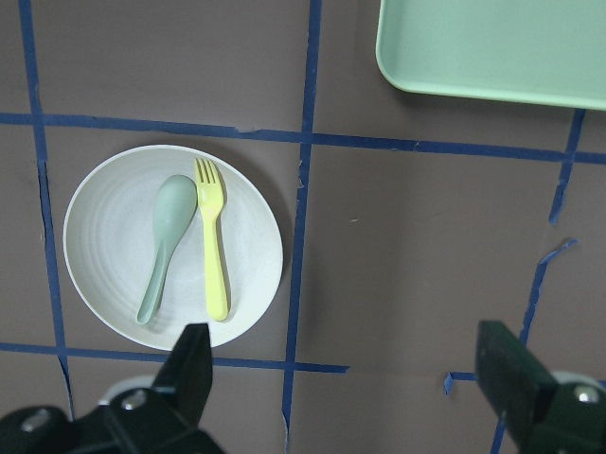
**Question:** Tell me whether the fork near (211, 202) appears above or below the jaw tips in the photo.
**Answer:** above

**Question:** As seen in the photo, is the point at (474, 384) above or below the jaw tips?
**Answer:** below

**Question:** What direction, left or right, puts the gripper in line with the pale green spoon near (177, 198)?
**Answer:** left

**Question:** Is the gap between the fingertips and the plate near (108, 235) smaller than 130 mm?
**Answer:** no

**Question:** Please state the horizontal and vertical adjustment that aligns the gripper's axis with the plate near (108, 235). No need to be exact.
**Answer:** left by 207 mm, down by 24 mm

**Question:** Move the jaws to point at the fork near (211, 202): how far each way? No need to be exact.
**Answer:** left by 107 mm, up by 8 mm

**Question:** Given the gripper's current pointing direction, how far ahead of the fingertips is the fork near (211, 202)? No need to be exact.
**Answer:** 248 mm

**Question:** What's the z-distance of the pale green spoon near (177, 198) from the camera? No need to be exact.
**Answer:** 400 mm

